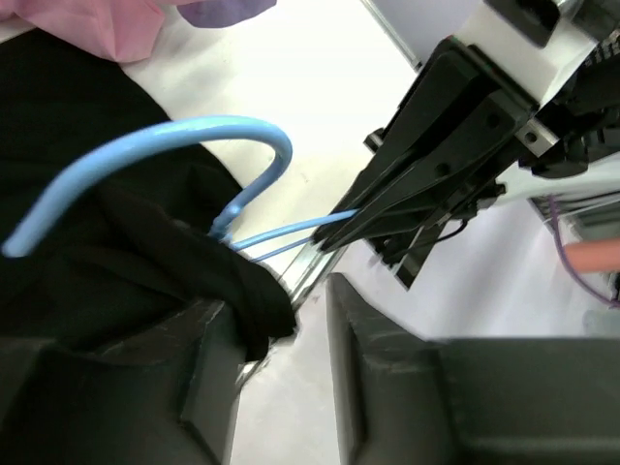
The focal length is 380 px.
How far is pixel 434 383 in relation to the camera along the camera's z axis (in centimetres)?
3.9

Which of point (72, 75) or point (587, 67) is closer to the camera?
point (587, 67)

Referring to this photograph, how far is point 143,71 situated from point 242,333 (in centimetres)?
39.5

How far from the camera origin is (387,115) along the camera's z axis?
0.60m

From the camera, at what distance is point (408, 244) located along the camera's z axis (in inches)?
22.33

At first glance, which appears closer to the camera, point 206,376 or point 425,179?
point 206,376

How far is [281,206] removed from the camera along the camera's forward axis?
479mm

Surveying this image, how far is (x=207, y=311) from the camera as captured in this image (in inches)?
3.91

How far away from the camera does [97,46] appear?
358mm

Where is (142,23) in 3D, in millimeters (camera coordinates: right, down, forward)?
(-167, -222, 393)

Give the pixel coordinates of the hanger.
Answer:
(194, 127)

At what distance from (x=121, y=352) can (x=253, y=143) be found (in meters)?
0.42

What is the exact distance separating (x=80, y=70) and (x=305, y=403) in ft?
1.44

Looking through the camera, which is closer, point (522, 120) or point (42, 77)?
point (522, 120)

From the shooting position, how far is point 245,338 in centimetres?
13.6

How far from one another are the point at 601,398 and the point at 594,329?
0.95m

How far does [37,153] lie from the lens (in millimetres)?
353

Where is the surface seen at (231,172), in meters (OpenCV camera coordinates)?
(-0.085, -0.075, 0.452)
